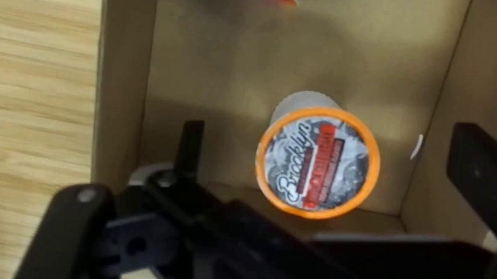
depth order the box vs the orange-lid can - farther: The box.
